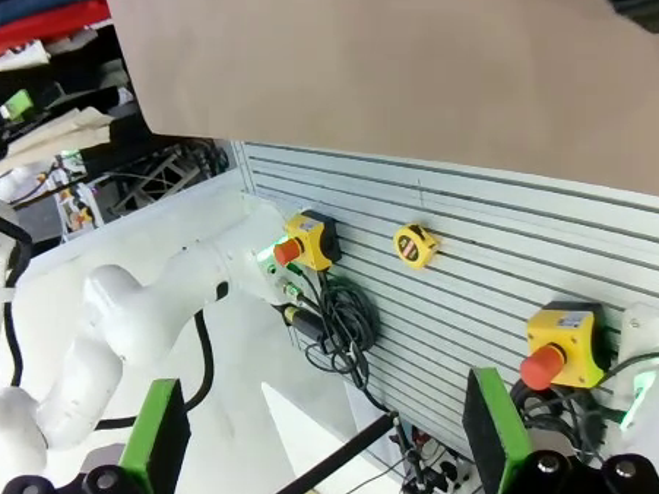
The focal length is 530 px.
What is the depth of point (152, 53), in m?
0.86
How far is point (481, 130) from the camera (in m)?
0.39
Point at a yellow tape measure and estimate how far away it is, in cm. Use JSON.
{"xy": [415, 246], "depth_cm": 71.3}
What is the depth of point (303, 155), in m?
0.88
